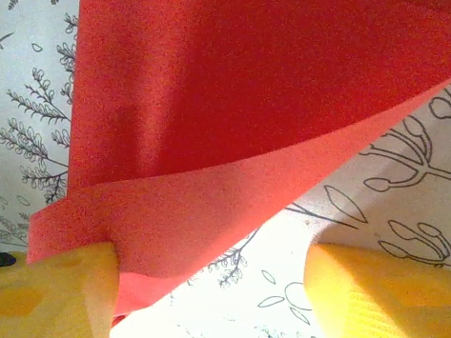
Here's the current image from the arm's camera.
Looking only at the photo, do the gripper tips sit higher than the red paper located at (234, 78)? No.
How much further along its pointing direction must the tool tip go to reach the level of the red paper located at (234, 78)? Estimated 0.005 m.
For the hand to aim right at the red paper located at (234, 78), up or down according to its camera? That's a move up.
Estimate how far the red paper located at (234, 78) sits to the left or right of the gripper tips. Close to 0.003 m to the right.
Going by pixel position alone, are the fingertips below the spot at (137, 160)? Yes.
